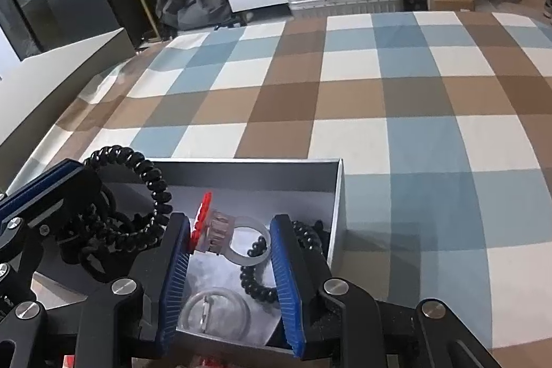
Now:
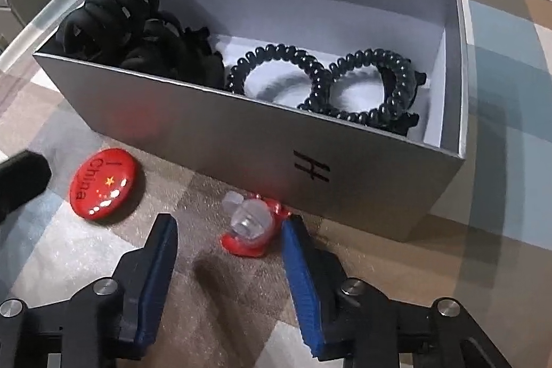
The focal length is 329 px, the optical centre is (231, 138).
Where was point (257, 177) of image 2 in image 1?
[201, 353]
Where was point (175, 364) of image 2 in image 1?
out of view
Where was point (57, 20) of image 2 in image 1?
hidden
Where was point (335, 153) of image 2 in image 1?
[232, 350]
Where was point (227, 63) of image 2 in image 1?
hidden
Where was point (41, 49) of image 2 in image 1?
hidden
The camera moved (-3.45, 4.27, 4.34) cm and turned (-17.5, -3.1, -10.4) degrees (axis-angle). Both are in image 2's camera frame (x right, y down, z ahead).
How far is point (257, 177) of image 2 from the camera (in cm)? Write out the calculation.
Same point in image 1: (201, 353)
Lens distortion: too large to triangulate
Depth ≈ 12.9 cm
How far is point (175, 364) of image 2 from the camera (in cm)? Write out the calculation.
Same point in image 1: out of view, so can't triangulate
Depth ≈ 10.7 cm
